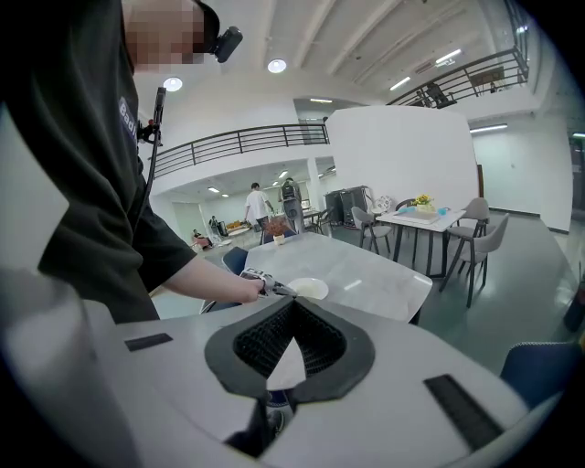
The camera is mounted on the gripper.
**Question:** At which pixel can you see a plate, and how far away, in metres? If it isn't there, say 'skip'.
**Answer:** 309,290, 0.5 m

